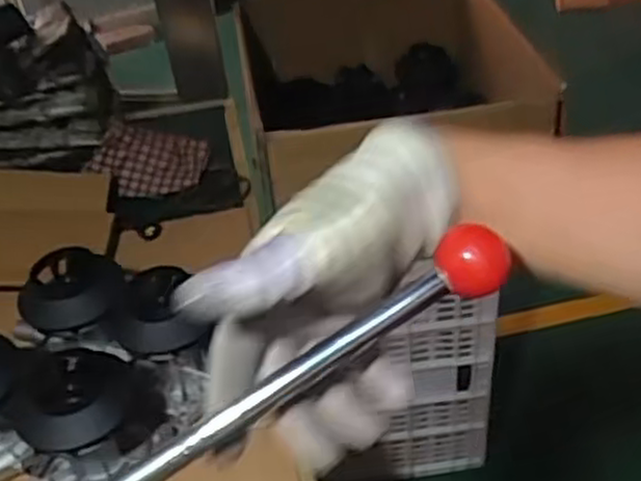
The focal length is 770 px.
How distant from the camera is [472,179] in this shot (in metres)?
0.375

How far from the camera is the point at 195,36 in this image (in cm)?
165.7

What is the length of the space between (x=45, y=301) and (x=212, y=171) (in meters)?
0.413

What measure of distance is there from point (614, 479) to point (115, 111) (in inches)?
44.81

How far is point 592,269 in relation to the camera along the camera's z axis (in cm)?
38.5

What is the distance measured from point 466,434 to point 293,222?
3.982 feet

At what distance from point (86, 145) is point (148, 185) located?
0.128 m

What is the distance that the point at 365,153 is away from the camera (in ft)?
1.215

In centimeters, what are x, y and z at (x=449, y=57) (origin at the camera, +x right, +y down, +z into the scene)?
(24.2, -34.4, 143.3)

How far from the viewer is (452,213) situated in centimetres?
37.6

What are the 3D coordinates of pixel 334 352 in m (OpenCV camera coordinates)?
(0.006, 0.051, 0.355)

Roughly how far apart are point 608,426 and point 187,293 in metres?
1.389

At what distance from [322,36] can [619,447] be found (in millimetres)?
968

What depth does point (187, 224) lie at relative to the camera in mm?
1101

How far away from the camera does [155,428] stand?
2.575 feet

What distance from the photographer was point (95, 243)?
106.9 cm

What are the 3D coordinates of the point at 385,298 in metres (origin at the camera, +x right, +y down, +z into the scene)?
(0.032, 0.028, 0.376)

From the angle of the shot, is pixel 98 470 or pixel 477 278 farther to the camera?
pixel 98 470

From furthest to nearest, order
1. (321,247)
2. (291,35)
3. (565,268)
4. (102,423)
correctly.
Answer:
(291,35)
(102,423)
(565,268)
(321,247)

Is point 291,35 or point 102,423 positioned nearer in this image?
point 102,423

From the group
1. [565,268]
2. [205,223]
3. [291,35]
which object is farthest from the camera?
[291,35]

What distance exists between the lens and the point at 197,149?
3.862ft

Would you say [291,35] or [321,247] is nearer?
[321,247]
